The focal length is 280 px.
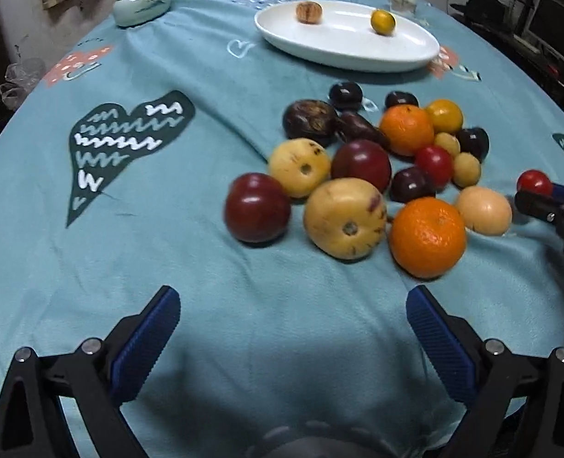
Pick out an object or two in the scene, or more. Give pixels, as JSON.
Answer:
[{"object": "white plate", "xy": [338, 48]}, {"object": "bench", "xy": [39, 259]}]

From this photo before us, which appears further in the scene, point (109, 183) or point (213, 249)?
point (109, 183)

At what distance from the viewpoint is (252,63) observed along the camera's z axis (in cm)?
28.5

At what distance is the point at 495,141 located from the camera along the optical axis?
0.22 meters

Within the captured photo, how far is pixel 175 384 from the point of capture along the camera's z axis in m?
0.12

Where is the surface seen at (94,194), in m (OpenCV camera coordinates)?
(-0.152, -0.025, 0.190)

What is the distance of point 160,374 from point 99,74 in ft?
1.30

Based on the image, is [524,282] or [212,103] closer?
[524,282]

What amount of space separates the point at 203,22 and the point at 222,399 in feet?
1.71

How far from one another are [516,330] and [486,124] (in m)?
0.22

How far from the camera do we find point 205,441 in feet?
0.34

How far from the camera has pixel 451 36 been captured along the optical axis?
1.189 ft

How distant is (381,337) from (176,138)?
8.34 inches

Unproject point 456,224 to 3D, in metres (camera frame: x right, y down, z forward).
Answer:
(0.094, -0.001, 0.133)

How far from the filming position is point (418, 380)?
0.377ft

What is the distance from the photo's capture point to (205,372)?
0.410 feet

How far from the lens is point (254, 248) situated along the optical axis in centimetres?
16.7

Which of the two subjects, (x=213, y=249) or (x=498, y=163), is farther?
(x=498, y=163)
